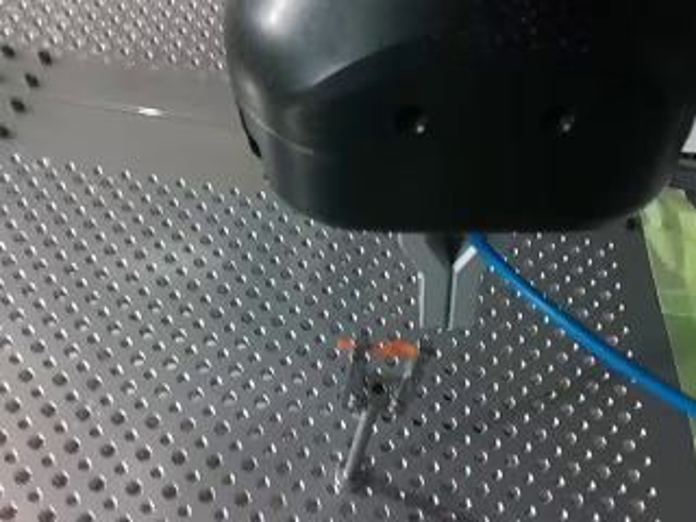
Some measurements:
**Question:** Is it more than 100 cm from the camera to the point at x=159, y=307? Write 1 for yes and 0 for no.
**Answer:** 0

